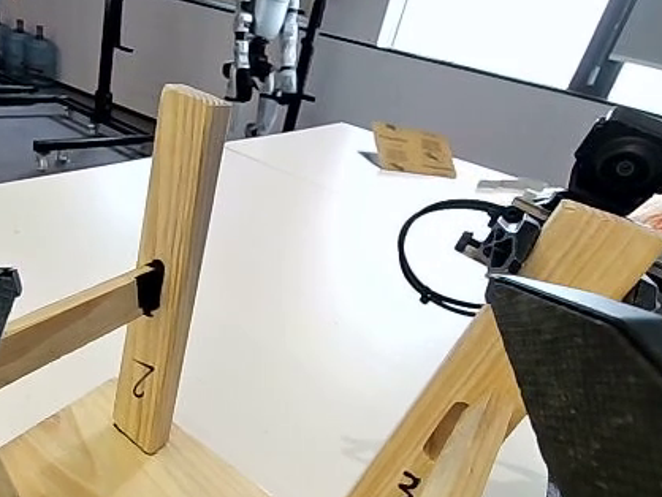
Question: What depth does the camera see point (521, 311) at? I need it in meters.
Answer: 0.091 m.

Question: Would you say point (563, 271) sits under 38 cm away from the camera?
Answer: yes

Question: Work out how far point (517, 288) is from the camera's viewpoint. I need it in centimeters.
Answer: That's 9.3 cm.

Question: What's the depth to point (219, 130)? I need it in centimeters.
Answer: About 19.4 cm.

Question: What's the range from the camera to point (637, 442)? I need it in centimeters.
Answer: Depth: 6.9 cm.

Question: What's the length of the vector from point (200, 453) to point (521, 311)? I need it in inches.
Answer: ~10.4 in

